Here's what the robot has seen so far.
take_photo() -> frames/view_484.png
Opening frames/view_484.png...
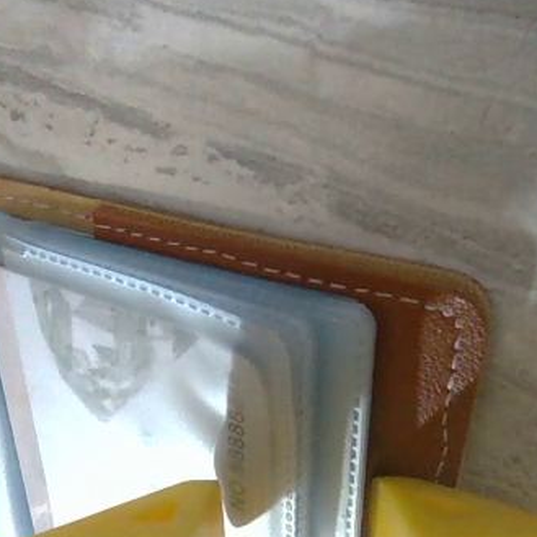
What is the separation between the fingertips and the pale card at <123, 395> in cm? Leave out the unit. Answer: 3.2
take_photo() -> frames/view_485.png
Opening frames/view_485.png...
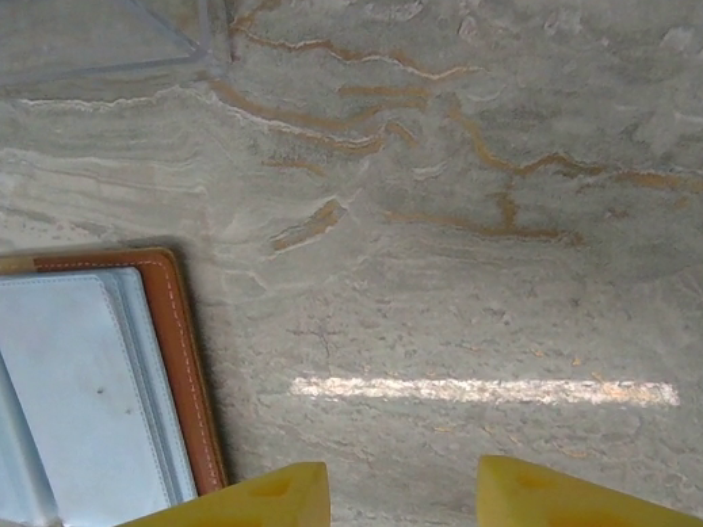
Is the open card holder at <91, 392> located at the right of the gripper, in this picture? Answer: Nope.
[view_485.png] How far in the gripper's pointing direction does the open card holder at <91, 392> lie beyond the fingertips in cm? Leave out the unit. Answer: 7.0
